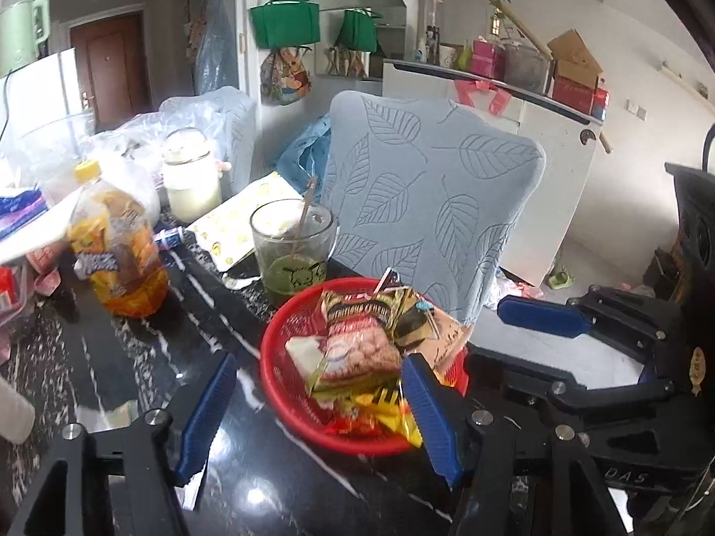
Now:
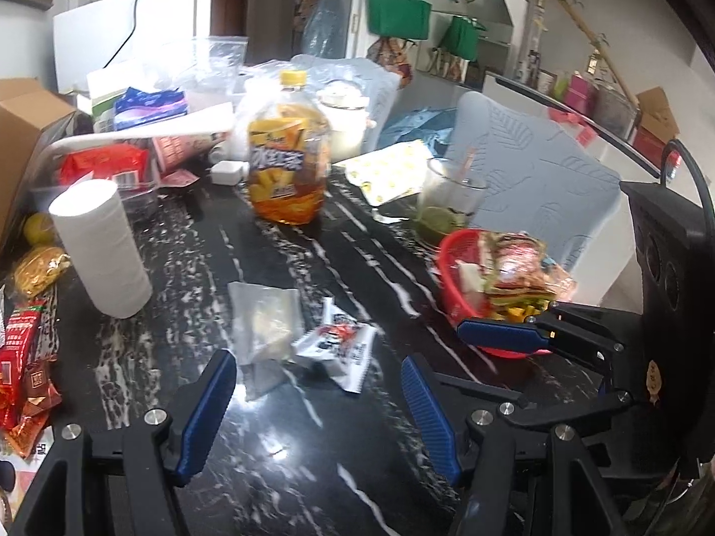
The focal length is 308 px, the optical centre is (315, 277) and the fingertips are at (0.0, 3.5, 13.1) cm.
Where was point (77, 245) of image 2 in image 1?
out of view
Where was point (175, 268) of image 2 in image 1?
[48, 388]
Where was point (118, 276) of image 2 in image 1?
out of view
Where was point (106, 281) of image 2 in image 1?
out of view
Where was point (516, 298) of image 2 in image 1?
[359, 385]
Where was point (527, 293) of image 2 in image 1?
[373, 378]
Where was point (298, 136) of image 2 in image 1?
[102, 237]
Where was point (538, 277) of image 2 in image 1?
[381, 358]
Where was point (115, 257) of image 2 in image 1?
out of view
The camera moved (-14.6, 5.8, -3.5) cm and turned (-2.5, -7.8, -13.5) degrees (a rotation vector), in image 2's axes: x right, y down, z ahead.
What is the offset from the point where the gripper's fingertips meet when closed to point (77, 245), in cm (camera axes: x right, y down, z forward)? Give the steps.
Match in image 1: out of view, so can't triangulate
Estimated depth ≈ 20.5 cm
Right of the camera ≈ -20.6 cm
Down from the camera ≈ -2.7 cm
Offset = (right, down, depth) − fingertips = (-20.6, -2.7, 20.5) − (0.0, 3.5, 13.1) = (-20.6, -6.2, 7.4) cm
Between the fingers? no
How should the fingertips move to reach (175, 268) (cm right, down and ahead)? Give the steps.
Match in image 1: (48, 388)
Lens distortion: too large to triangulate
Estimated depth ≈ 33.0 cm
Right of the camera ≈ -16.3 cm
Down from the camera ≈ -1.0 cm
Offset = (right, down, depth) − fingertips = (-16.3, -1.0, 33.0) − (0.0, 3.5, 13.1) = (-16.3, -4.5, 19.9) cm
Between the fingers? no
